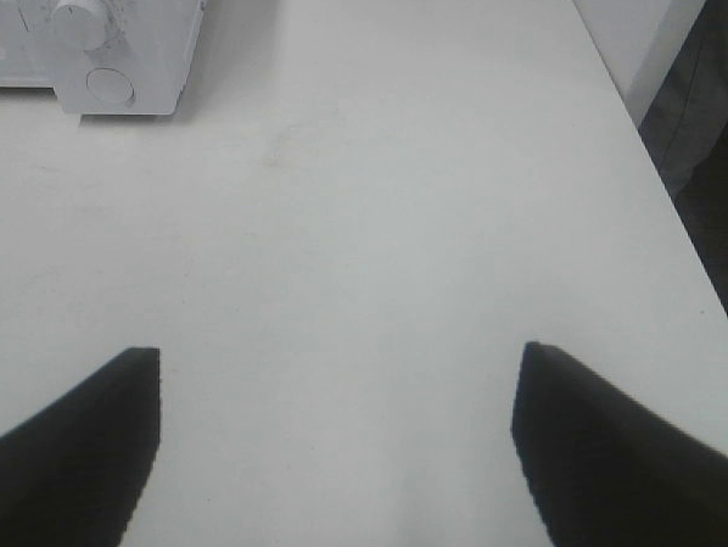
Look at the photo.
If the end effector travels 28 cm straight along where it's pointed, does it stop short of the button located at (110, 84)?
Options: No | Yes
Yes
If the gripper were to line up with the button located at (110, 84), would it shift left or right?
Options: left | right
left
